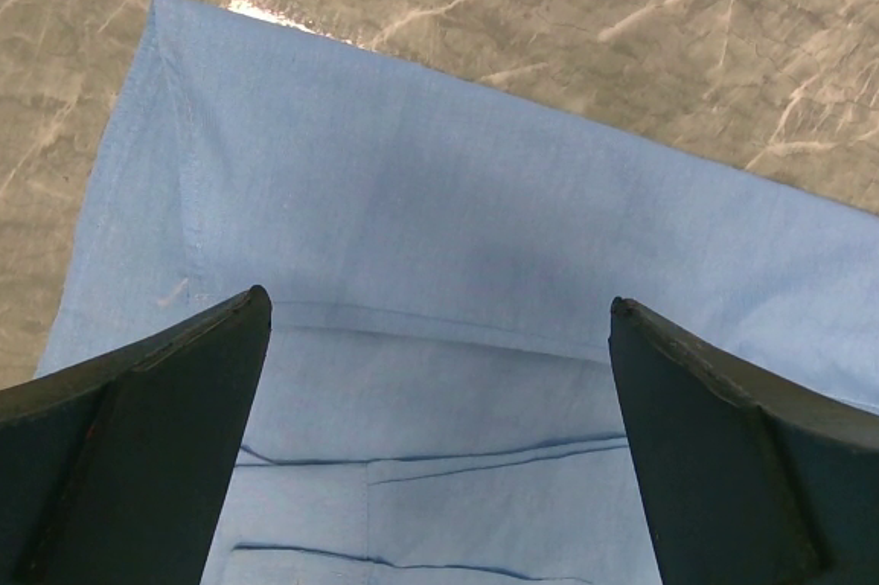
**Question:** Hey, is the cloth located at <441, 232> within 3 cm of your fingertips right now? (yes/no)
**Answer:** No

